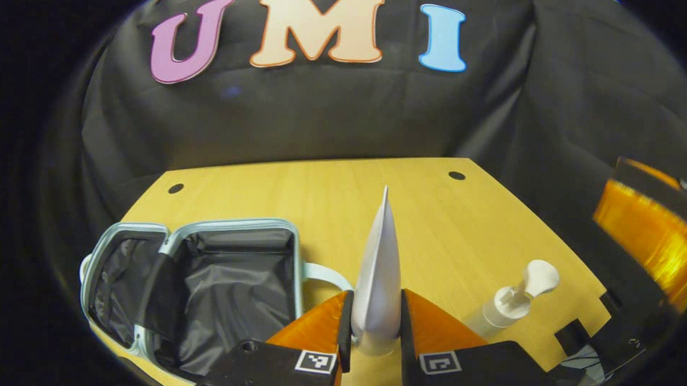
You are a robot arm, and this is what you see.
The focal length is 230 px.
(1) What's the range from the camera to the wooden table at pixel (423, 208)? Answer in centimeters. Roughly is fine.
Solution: 48 cm.
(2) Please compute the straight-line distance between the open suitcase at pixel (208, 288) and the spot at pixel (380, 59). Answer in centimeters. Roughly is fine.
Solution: 69 cm.
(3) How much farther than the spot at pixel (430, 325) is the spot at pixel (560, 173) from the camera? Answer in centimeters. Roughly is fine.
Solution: 48 cm.
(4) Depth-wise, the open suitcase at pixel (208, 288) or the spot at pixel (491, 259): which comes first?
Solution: The open suitcase at pixel (208, 288).
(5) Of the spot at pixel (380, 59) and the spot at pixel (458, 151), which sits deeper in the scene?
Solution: The spot at pixel (458, 151).
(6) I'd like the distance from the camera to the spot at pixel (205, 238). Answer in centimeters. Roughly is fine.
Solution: 33 cm.
